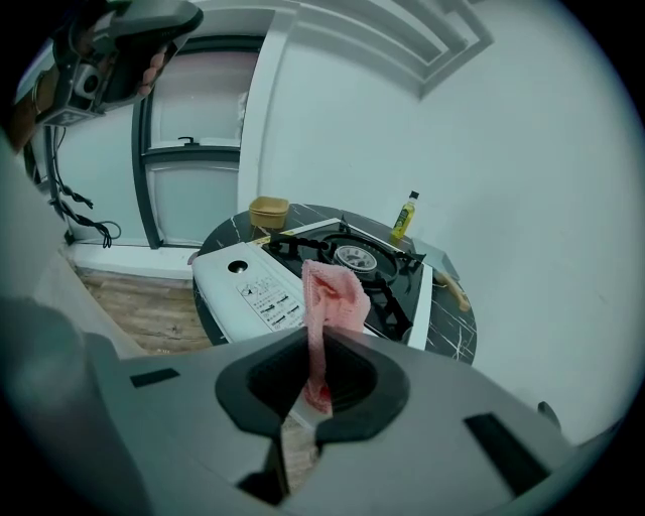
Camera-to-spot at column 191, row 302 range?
Around 87.0 cm.
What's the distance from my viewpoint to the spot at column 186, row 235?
Around 114.4 cm.
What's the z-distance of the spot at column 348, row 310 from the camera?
Around 10.4 cm.
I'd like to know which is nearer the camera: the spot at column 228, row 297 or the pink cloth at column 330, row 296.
The pink cloth at column 330, row 296.
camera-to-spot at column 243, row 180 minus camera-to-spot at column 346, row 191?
Around -23.6 cm.
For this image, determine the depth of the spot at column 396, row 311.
Around 15.2 cm.
